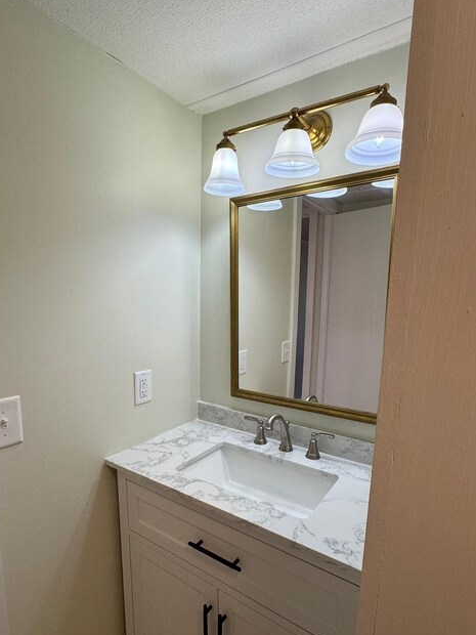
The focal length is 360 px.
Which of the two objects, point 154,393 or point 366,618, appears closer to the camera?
point 366,618

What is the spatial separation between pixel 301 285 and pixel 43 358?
89cm

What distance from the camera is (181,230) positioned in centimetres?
150

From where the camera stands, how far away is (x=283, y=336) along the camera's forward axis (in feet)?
4.65

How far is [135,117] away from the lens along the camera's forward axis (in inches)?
51.6

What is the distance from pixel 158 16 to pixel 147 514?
1.45 meters

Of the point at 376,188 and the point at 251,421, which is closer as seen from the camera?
the point at 376,188

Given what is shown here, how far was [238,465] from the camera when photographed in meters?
1.33

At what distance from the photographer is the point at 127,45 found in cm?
118

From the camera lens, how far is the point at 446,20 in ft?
1.26

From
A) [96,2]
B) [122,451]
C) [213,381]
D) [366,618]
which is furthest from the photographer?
[213,381]

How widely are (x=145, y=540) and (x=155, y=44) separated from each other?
5.09 feet

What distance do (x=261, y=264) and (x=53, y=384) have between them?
2.82 feet

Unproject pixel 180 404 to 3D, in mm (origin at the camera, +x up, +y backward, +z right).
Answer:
(-379, -1539, -248)

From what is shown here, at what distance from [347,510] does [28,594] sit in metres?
0.97

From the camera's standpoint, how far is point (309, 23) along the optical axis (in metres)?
1.10

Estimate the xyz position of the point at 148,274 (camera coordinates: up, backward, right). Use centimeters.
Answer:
(15, -137, -33)

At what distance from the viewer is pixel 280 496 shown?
1.23m

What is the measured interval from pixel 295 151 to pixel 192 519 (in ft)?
3.79

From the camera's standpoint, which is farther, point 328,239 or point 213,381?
point 213,381

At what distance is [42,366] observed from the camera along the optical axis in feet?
3.44

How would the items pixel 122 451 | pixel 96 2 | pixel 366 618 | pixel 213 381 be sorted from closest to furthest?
pixel 366 618 < pixel 96 2 < pixel 122 451 < pixel 213 381

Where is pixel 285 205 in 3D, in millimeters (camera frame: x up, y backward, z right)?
(400, -1385, 171)
